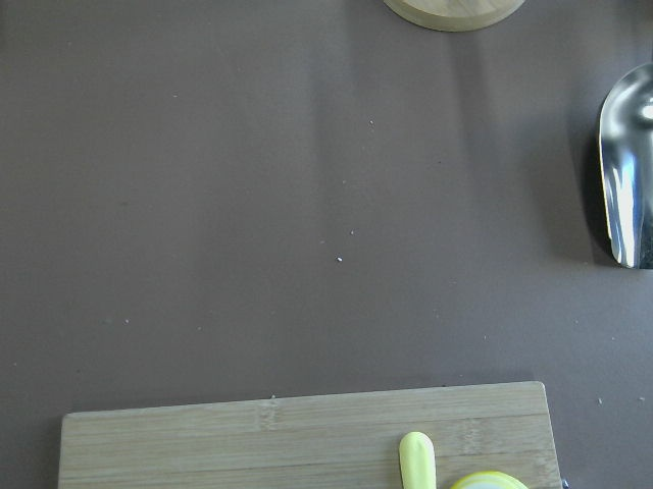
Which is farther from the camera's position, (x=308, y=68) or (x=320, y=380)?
(x=308, y=68)

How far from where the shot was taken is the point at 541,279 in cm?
34.5

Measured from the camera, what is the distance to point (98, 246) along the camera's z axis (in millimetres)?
365

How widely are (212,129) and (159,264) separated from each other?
0.385ft

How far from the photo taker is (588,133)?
1.225 feet

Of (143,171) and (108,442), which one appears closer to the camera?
(108,442)

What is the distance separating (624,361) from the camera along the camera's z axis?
0.328 meters

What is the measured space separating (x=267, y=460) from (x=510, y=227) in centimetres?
23.9

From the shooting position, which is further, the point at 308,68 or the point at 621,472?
the point at 308,68

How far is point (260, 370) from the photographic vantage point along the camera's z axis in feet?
1.101

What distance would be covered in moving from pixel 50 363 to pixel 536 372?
0.347 m

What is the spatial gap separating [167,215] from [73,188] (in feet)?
0.268

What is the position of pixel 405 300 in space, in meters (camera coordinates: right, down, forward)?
(0.057, 0.042, 0.345)

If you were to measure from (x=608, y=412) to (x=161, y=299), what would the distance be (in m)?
0.325

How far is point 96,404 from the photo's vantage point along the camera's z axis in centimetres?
33.4

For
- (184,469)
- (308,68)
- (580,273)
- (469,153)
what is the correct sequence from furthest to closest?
(308,68)
(469,153)
(580,273)
(184,469)

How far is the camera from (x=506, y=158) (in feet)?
1.216

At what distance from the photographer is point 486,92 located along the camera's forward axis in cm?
38.6

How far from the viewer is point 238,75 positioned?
0.399 m

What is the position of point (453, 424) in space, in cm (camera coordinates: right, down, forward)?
(8.1, 11.8, 30.5)

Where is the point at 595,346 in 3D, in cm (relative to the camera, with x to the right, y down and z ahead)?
(18.8, 7.3, 33.1)

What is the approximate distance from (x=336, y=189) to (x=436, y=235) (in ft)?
0.277

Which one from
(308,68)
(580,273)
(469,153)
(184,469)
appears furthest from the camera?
(308,68)
